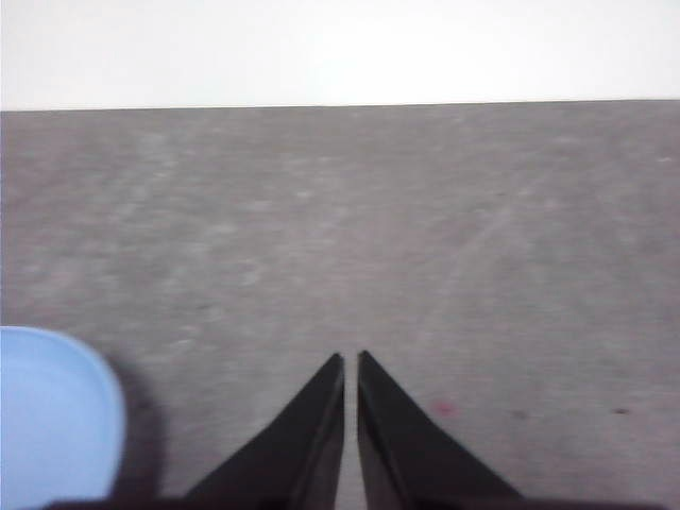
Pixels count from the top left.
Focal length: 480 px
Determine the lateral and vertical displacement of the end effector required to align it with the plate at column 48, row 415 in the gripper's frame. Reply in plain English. You'd move 15.4 centimetres left and 9.4 centimetres down.
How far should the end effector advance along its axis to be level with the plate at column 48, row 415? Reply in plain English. I'd say 9.5 centimetres.
